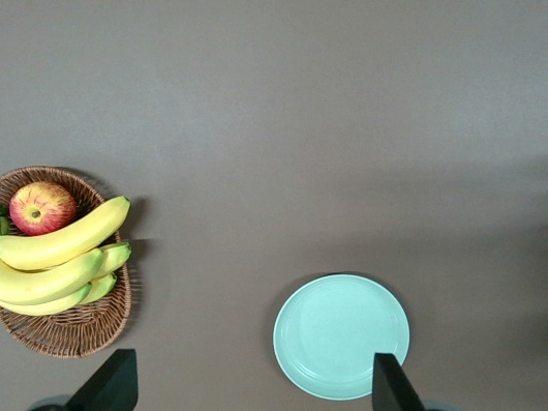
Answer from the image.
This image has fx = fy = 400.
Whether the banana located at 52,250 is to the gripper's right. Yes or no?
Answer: no
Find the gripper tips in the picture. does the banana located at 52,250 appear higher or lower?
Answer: higher
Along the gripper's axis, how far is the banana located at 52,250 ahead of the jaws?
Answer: approx. 0.335 m
